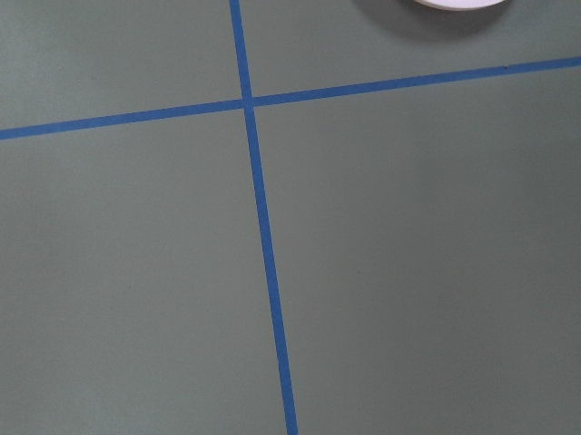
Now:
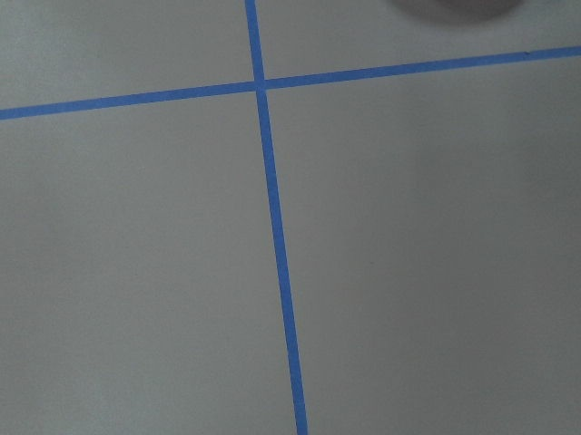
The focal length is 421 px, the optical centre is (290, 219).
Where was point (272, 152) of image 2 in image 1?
[260, 167]
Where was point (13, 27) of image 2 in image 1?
[10, 51]
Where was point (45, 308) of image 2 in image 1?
[43, 321]
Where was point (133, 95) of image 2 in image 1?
[126, 114]
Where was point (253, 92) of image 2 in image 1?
[241, 110]
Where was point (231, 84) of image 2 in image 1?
[219, 102]
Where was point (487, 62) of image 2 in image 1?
[466, 77]
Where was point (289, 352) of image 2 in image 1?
[279, 361]
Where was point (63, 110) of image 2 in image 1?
[58, 129]
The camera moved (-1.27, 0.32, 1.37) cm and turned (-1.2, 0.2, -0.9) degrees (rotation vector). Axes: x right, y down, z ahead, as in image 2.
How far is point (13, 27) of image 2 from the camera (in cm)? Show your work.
Same point in image 1: (10, 51)
Lens distortion: small
Without the rotation = (10, 51) rotated by (1.2, -0.2, 0.9) degrees = (8, 36)
Parallax in y = 36 − 27 = 9 px, too small to triangulate
Depth by eye ≈ 40.7 cm
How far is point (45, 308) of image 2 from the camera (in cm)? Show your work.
Same point in image 1: (43, 321)
Lens distortion: small
Without the rotation = (43, 321) rotated by (1.2, -0.2, 0.9) degrees = (41, 308)
Parallax in x = 41 − 45 = -4 px, too small to triangulate
Depth by eye ≈ 38.8 cm
